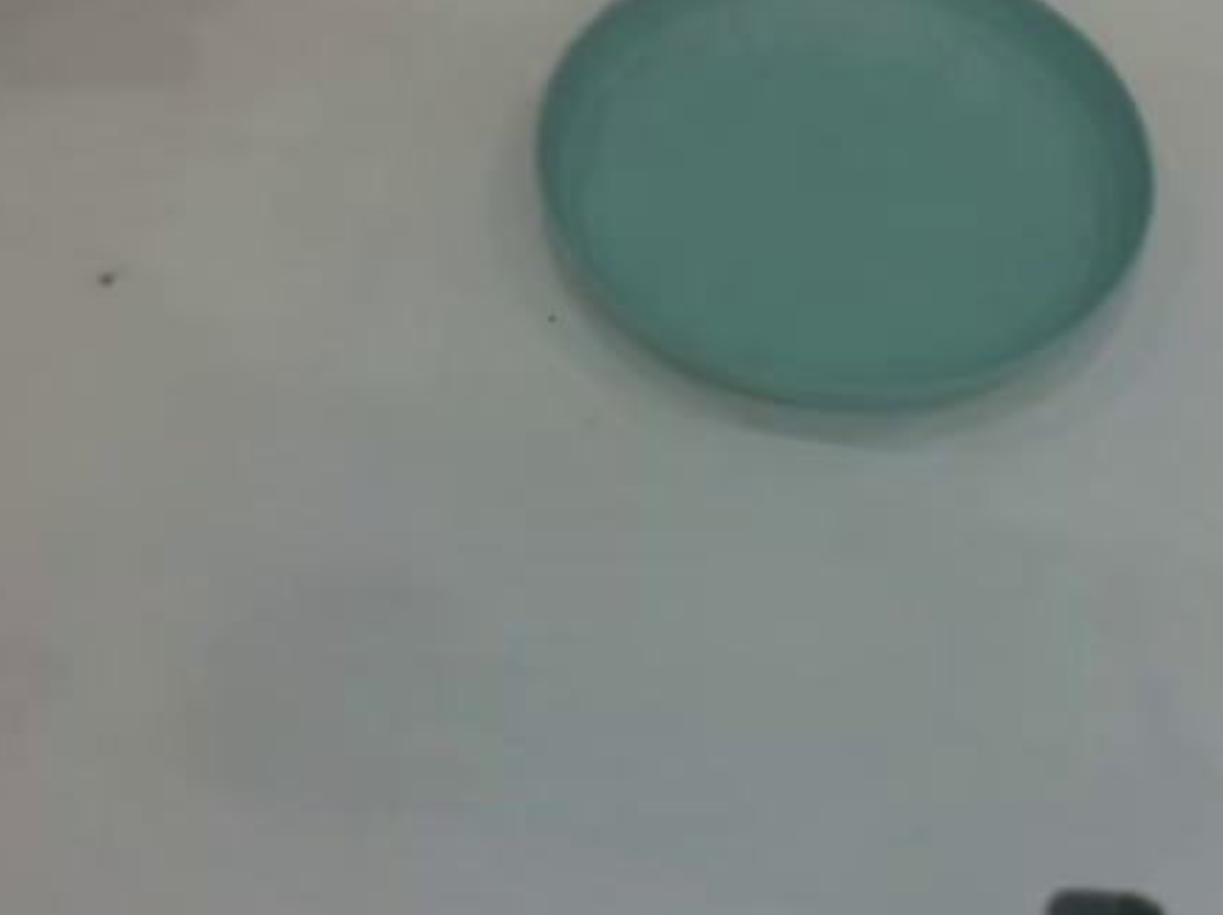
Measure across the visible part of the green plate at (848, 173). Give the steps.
Real span ~ 20.5 cm
Edge pixels: (540, 175), (1150, 175)
Apparent span = 1150 - 540 = 610 px
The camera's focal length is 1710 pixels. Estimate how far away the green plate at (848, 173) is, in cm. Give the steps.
Distance = focal length * real span / apparent span = 1710 * 20.5 / 610 = 57.5 cm
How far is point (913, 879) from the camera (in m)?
0.466
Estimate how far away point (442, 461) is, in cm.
53.5
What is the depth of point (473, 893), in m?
0.462
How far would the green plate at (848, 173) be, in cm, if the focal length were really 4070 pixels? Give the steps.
Distance = focal length * real span / apparent span = 4070 * 20.5 / 610 = 136.8 cm
